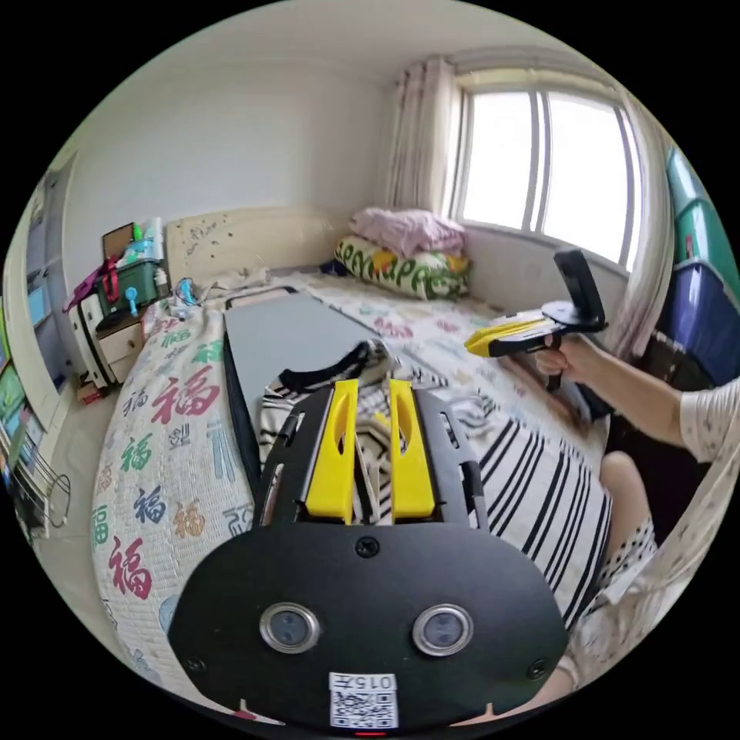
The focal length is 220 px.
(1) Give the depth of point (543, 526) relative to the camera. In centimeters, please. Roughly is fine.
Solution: 38 cm
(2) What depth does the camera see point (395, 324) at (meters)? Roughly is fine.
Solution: 1.35 m
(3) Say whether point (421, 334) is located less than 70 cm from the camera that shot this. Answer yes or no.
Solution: no
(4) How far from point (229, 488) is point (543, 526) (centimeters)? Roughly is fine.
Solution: 84 cm
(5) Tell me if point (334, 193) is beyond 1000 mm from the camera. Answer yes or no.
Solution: yes
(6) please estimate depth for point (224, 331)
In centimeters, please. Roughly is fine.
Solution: 118 cm
